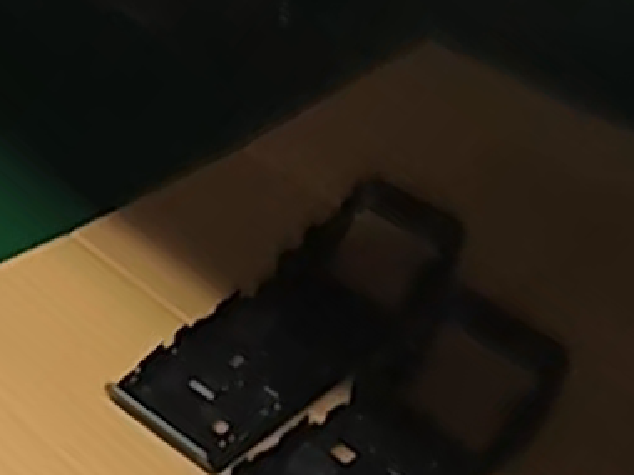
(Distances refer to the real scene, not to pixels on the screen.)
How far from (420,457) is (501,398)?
2.16 inches

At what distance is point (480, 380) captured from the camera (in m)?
0.610

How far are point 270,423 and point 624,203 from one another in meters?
0.267

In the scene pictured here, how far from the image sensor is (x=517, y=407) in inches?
23.38

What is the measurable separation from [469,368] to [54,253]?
0.839 ft

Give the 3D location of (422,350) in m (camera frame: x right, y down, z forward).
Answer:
(0.057, 0.062, 0.634)

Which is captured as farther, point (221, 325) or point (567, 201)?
point (567, 201)

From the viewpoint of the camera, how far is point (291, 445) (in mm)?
570

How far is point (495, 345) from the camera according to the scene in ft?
2.044

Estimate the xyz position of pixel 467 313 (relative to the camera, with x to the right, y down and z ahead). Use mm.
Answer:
(82, 42, 641)

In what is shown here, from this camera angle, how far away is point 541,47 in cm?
121.1

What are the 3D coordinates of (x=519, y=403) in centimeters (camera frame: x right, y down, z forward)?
(10.2, 8.5, 59.5)

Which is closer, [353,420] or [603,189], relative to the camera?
[353,420]

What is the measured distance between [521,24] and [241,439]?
30.18 inches

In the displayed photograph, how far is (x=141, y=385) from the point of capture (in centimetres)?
59.3

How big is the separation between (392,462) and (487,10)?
2.495 feet

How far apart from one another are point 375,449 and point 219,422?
0.079m

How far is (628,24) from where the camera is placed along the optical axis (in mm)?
1164

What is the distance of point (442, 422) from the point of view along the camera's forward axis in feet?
1.960

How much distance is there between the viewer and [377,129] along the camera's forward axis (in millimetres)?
779
